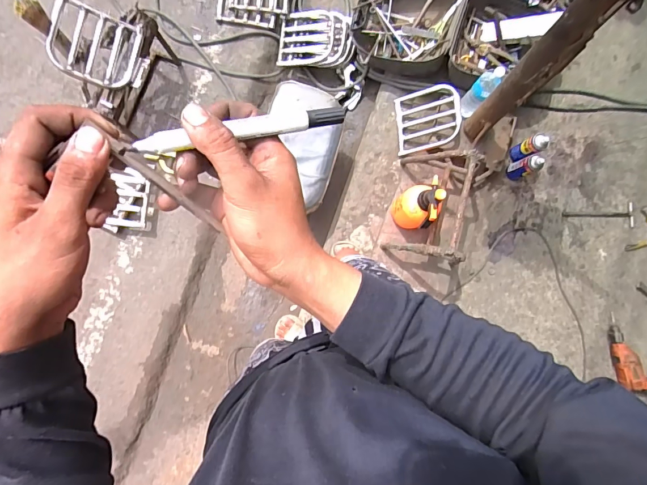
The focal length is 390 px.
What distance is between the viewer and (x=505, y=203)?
153.0cm

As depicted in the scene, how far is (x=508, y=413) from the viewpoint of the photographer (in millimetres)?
290

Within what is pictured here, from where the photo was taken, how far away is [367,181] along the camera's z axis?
1526 millimetres

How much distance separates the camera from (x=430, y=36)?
1.53m

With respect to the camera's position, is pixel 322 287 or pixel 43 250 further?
pixel 322 287

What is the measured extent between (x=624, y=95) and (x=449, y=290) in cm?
111.5

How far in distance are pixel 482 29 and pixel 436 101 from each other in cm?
35.2

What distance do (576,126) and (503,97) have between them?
1.924ft

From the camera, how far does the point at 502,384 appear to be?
28.7cm

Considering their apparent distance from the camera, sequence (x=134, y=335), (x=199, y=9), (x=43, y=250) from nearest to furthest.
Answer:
1. (x=43, y=250)
2. (x=134, y=335)
3. (x=199, y=9)

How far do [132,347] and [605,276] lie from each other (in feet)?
6.02

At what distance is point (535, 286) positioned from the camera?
1500mm

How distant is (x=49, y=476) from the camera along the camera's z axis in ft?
0.88

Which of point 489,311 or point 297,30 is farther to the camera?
point 297,30

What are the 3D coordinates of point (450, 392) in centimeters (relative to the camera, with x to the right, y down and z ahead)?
(9.8, 11.5, 29.9)

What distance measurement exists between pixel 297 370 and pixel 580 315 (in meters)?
1.51

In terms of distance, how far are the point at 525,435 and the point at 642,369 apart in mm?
1570

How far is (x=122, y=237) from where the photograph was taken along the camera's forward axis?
4.906ft

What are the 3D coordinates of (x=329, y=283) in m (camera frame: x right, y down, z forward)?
(0.005, 0.030, 0.287)

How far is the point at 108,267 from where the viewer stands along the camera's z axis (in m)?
1.49

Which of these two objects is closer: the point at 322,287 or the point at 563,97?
the point at 322,287

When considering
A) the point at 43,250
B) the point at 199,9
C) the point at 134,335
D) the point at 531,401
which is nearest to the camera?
the point at 43,250

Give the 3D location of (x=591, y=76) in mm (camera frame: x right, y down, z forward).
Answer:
(1102, -685, 1592)
